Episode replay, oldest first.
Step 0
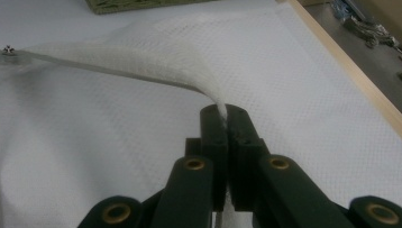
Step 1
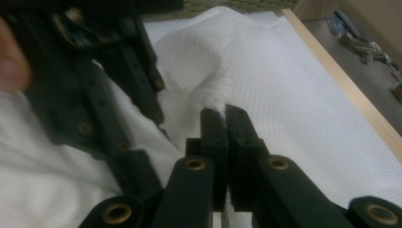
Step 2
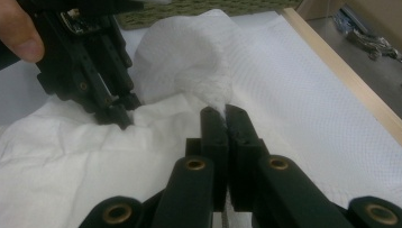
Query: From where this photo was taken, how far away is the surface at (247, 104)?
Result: 12.5 in.
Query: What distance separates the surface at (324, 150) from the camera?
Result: 12.6 in.
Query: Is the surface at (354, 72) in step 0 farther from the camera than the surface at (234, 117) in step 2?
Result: Yes.
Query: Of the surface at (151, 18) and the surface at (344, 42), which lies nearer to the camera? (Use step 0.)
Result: The surface at (151, 18).
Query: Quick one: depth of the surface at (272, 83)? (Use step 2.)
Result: 13.9 in.
